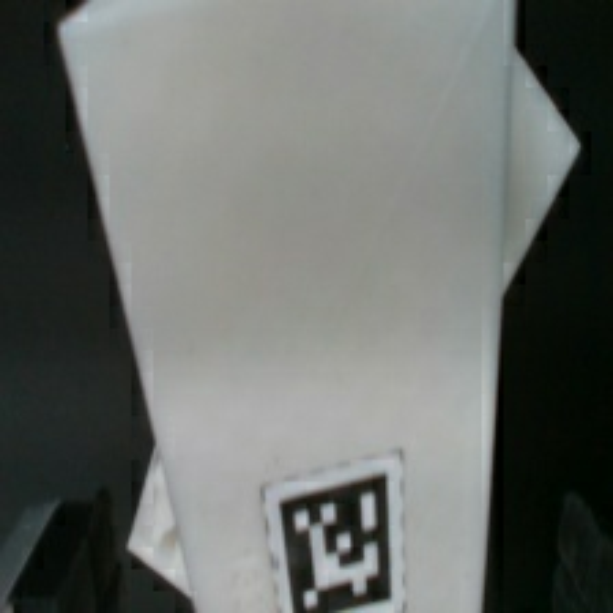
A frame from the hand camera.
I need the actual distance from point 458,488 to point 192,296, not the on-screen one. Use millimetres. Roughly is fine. 52 mm.
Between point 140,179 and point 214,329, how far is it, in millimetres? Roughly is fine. 17 mm.
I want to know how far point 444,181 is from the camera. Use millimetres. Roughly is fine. 64 mm.
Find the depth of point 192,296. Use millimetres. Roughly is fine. 66 mm.
